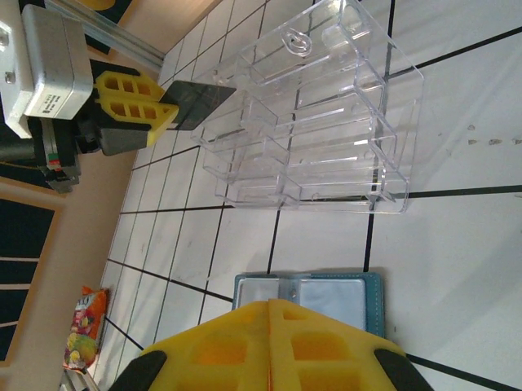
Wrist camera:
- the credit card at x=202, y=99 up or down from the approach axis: up
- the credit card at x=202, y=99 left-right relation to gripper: left
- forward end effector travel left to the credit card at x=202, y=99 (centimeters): 20.1
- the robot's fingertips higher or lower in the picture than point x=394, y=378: higher
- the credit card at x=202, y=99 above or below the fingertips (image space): above
